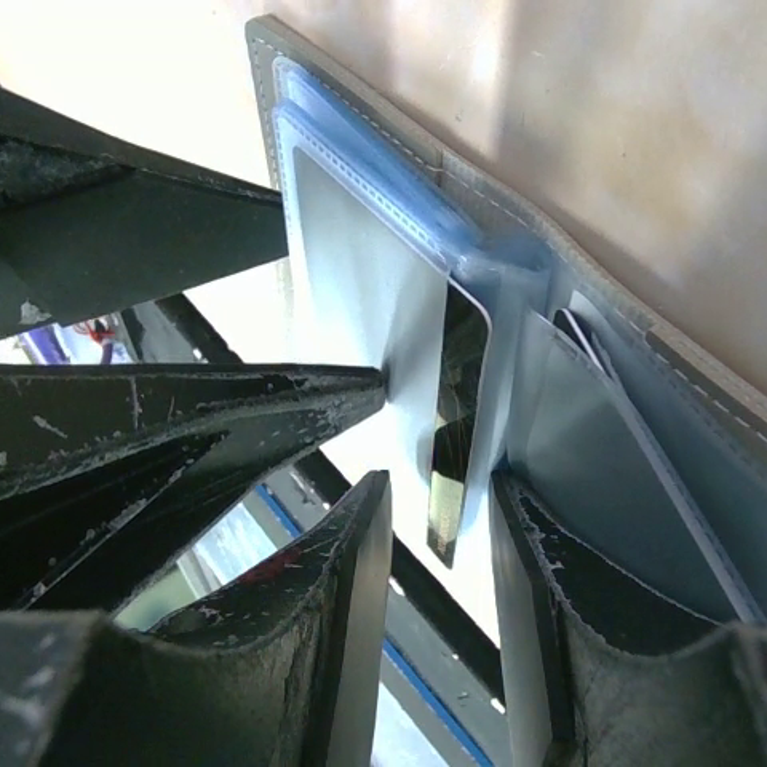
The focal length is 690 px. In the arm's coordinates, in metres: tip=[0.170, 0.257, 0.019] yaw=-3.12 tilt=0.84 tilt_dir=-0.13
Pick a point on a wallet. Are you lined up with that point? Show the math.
Wallet: pixel (556, 390)
Spot straight below the gripper: (442, 483)
Gap right in the picture ≈ 0.026 m
Gap up in the picture ≈ 0.044 m
Picture right, in the arm's axes = (cos(yaw), sin(yaw)) = (cos(-3.12), sin(-3.12)) = (-1.000, -0.022)
Picture up, in the arm's axes = (-sin(yaw), cos(yaw)) = (0.022, -1.000)
Move = gap right × picture right + gap up × picture up = 0.026 × (-1.000, -0.022) + 0.044 × (0.022, -1.000) = (-0.025, -0.045) m
New position = tip + move = (0.170, 0.257) + (-0.025, -0.045) = (0.145, 0.212) m
Length of the move = √((-0.025)² + (-0.045)²) = 0.051 m
Lined up (within 0.02 m)? 0.051 ≥ 0.02, so no
